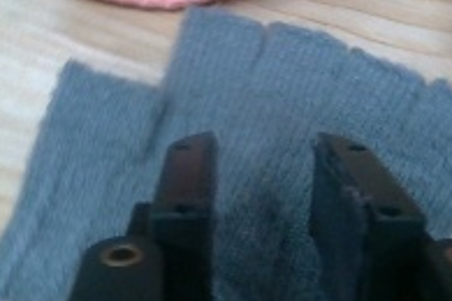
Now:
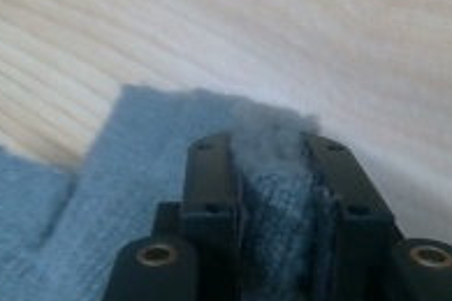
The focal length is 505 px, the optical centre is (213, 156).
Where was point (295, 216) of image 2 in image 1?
moved
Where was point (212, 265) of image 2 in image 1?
on the gripper
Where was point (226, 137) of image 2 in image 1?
moved
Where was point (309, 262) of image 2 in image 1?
on the gripper
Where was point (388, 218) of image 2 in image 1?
on the gripper
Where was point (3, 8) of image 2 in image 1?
out of view
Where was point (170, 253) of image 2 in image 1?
on the gripper
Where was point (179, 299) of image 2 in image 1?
on the gripper
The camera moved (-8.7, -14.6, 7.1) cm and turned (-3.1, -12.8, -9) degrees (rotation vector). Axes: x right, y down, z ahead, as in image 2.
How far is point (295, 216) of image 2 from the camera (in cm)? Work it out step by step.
Same point in image 1: it moved, so can't triangulate
Depth ≈ 8.8 cm
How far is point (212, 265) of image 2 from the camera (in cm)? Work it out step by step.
Same point in image 1: it moves with the camera, so can't triangulate
Depth ≈ 8.0 cm
